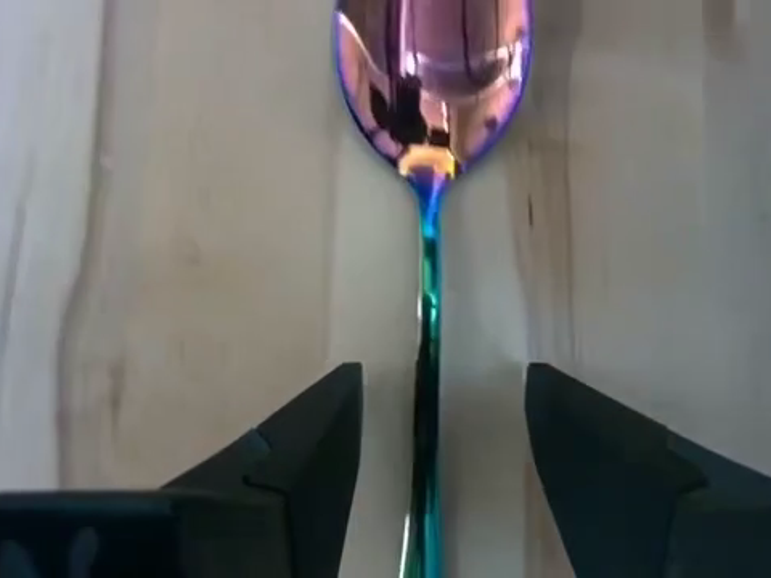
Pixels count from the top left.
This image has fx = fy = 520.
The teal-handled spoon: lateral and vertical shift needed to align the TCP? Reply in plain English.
Centering the claw on the teal-handled spoon means moving it 0.1 in to the left and 2.6 in up.
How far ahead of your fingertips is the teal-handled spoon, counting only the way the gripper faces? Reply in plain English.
Counting only the direction the gripper points, the teal-handled spoon is ahead of the jaw tips by 1.1 in.
